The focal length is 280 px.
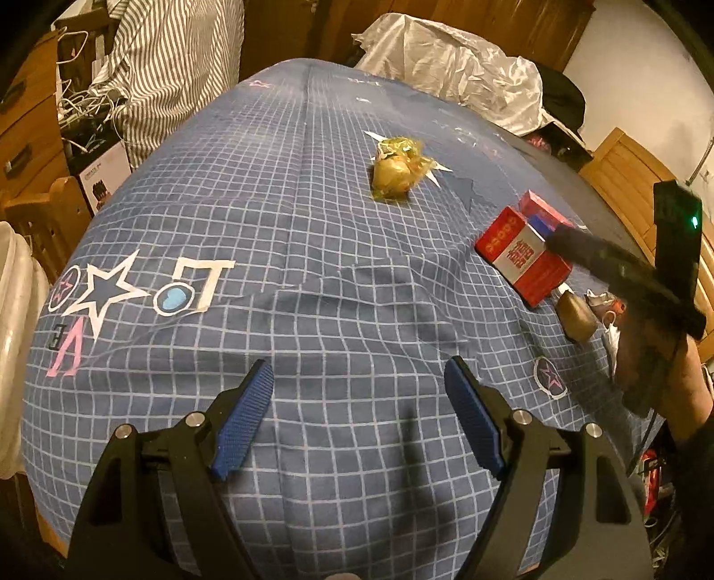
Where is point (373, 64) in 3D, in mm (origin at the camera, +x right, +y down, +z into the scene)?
(70, -1133, 977)

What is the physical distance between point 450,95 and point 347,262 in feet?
4.929

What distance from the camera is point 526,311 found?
219 millimetres

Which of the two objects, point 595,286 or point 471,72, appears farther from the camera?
point 471,72

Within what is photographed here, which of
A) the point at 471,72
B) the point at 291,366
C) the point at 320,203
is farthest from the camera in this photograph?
the point at 471,72

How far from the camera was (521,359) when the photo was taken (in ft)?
0.595

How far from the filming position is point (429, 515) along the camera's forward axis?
0.339ft

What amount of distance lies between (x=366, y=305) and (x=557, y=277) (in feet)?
0.570

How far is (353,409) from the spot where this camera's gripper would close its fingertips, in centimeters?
2.1

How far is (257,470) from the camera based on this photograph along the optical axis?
0.096 metres

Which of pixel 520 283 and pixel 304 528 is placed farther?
pixel 520 283

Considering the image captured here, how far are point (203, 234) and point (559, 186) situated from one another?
3.409ft

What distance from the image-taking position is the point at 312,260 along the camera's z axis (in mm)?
180

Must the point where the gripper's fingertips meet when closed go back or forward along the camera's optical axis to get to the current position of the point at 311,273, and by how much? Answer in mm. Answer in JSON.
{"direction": "forward", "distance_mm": 42}

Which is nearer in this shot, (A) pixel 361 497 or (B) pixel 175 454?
(B) pixel 175 454

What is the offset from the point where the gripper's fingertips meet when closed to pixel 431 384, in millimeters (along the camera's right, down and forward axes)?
(42, 16, 20)

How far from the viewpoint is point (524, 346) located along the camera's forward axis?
0.626 feet

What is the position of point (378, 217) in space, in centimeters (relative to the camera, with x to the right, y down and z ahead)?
(1.7, -6.9, 23.3)

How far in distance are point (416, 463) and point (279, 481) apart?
69mm

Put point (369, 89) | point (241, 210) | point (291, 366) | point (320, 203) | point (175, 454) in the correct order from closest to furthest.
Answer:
point (175, 454) → point (291, 366) → point (241, 210) → point (320, 203) → point (369, 89)

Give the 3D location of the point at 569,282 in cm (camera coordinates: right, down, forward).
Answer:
(28.8, -2.0, 29.7)

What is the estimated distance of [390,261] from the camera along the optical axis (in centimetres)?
19.8

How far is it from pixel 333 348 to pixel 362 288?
1.92 inches

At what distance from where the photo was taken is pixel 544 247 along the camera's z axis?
0.642ft

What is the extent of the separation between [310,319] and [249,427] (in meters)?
0.075

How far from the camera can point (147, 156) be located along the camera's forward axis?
2.175 feet

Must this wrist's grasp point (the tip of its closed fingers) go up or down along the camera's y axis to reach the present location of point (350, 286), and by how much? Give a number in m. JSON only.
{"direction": "up", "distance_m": 0.042}
